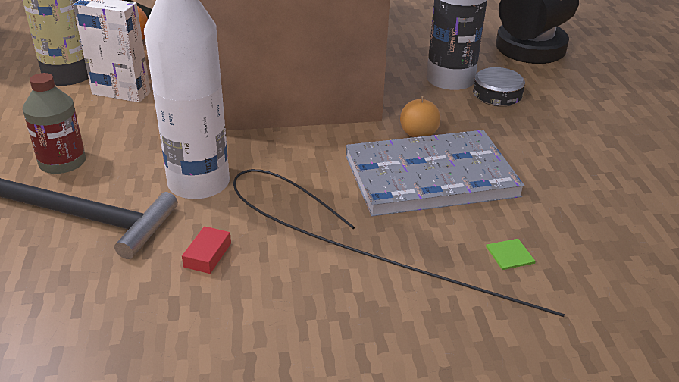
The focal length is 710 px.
Q1. What is the Euclidean distance between the bottle seen at column 53, row 126 and the tile seen at column 510, row 254? No need to be exact.
A1. About 25 inches, straight-line.

Q2. Calculate the distance from the point at column 154, row 83 to the block seen at column 206, row 249. No need to be exact.
A2. approx 9 inches

Q3. In the actual world, the point at column 383, row 211 is how far from the point at column 197, row 229? No need to be exact.
A3. Straight line: 10 inches.

Q4. please estimate depth for the hammer seen at column 98, row 212
No need to be exact.
A4. Roughly 36 inches from the viewpoint.

Q5. Quick sanity check: the bottle seen at column 53, row 126 more than 30 inches out from the camera? Return a boolean.
A5. true

Q6. Do you think the point at column 658, row 10 or the tile seen at column 510, row 254 is closer to the camera?
A6. That would be the tile seen at column 510, row 254.

Q7. I need to know: is the block seen at column 206, row 249 over 20 inches from the camera? Return a boolean.
A7. true

Q8. Measure the point at column 658, row 10 to the hammer seen at column 98, row 212, straight line. No need to be exact.
A8. They're about 50 inches apart.

